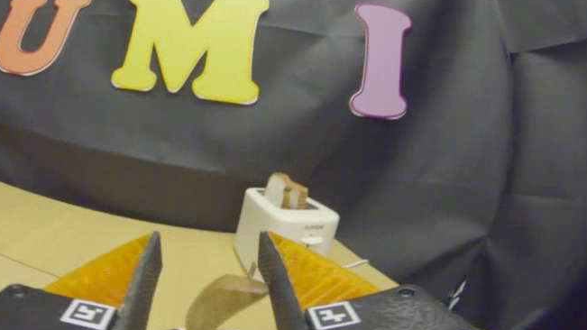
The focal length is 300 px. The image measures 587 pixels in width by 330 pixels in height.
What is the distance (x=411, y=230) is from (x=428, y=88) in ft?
1.43

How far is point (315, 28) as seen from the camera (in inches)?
25.07

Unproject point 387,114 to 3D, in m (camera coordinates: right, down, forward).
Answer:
(0.239, -0.129, 0.687)

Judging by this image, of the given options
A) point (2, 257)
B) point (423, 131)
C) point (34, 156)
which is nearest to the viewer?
point (2, 257)

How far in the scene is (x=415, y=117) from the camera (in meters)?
0.72

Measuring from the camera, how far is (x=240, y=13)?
59.6cm

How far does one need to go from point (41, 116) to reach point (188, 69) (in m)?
0.41

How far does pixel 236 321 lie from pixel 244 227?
0.768ft

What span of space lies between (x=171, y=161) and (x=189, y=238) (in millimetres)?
200

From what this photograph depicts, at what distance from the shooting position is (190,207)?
2.091ft

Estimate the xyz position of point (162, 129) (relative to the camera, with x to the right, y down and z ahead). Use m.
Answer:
(-0.287, -0.084, 0.589)

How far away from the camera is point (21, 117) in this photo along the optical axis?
1.547 ft

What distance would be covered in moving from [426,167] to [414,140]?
0.314 feet

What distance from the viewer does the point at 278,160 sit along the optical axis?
2.157ft

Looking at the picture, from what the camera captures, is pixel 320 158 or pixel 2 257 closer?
pixel 2 257

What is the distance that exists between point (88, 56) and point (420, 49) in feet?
2.88

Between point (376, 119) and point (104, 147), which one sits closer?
point (104, 147)

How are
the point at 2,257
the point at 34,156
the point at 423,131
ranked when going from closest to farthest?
the point at 2,257 → the point at 34,156 → the point at 423,131

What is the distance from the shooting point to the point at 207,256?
1.711 feet

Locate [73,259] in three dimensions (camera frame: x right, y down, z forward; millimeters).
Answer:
(-330, 200, 348)

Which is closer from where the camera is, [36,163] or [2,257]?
[2,257]

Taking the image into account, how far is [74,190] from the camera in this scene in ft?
1.81

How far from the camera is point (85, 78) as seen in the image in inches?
20.63
